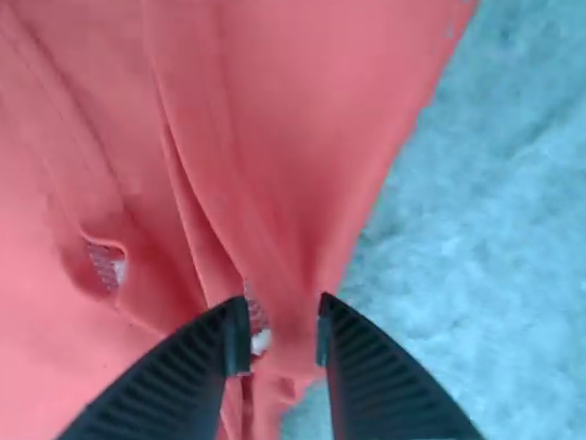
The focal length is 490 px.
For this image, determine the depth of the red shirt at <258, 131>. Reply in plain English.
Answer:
Relative to the camera, the red shirt at <258, 131> sits at a depth of 5.3 inches.
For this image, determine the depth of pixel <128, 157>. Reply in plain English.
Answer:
Relative to the camera, pixel <128, 157> sits at a depth of 5.6 inches.
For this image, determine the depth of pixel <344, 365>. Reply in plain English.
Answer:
Relative to the camera, pixel <344, 365> sits at a depth of 4.0 inches.
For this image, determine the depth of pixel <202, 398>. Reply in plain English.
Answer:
Relative to the camera, pixel <202, 398> sits at a depth of 3.8 inches.
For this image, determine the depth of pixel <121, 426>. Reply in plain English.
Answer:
Relative to the camera, pixel <121, 426> sits at a depth of 3.3 inches.
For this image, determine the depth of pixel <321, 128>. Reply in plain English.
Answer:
Relative to the camera, pixel <321, 128> sits at a depth of 5.2 inches.
